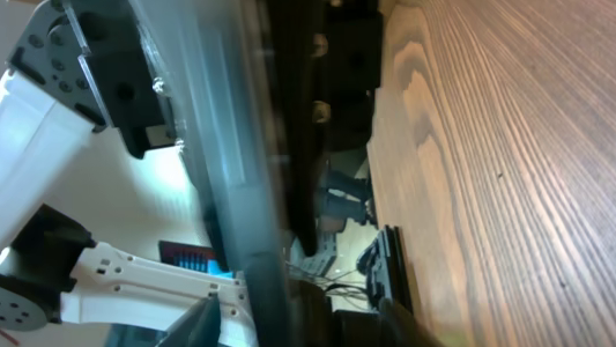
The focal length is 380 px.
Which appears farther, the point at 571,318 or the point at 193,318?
the point at 571,318

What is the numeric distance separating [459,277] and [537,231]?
0.10 m

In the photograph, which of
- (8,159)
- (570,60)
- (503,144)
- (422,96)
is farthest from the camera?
(422,96)

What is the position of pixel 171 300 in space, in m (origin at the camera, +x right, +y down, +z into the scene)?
(-0.137, 0.127, 0.370)

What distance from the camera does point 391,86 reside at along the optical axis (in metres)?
0.63

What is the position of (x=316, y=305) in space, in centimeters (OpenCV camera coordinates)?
(0.9, 14.6, 41.1)

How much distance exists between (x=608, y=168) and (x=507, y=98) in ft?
0.40

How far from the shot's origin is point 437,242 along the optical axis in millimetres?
409

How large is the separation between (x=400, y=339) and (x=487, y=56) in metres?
0.38

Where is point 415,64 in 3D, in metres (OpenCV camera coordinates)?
(0.156, -0.159, 0.550)

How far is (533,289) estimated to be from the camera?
0.27m

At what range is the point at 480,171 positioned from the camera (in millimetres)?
357

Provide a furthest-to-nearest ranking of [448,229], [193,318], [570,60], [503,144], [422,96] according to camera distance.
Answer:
1. [422,96]
2. [448,229]
3. [503,144]
4. [570,60]
5. [193,318]

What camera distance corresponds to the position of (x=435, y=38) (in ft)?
1.64

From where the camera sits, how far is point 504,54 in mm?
351

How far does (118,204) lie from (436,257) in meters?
3.62

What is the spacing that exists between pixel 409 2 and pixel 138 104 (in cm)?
58.8

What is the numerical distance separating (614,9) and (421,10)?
0.34 m

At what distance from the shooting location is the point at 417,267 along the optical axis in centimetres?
44.2

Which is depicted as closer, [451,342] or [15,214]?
[15,214]

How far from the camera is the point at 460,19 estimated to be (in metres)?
0.45

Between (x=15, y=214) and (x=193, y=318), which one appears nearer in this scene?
(x=193, y=318)

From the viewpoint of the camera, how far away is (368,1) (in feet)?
0.43
